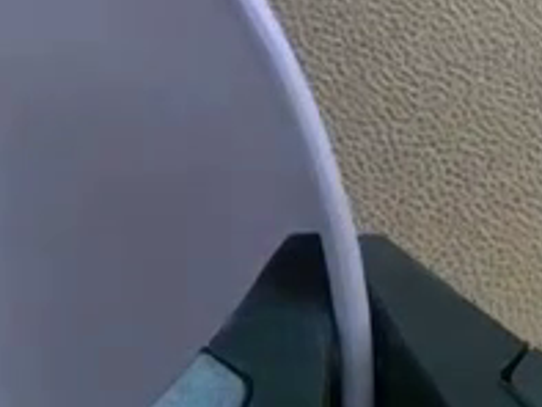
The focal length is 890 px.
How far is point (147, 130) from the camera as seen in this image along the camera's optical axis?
11.6 cm

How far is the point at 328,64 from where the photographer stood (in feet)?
0.541

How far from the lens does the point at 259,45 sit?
0.095m

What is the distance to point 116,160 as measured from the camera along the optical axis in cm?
12.0

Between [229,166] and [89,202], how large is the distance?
0.94 inches

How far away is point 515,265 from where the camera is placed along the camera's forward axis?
166 millimetres

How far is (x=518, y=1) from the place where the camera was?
159mm

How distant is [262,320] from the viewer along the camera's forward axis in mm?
83

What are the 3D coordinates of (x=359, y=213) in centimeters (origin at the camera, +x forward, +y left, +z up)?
(16.8, -1.6, -0.1)

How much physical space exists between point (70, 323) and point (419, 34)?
80 millimetres

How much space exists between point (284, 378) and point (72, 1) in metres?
0.061

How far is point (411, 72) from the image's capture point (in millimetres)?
163

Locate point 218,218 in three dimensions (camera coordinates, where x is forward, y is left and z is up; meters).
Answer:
(0.114, 0.007, -0.002)

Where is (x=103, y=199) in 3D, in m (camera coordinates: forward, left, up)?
(0.123, 0.023, 0.001)

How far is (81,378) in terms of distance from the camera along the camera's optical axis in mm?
132

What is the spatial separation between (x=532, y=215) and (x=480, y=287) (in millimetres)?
16

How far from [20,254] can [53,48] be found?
32 mm
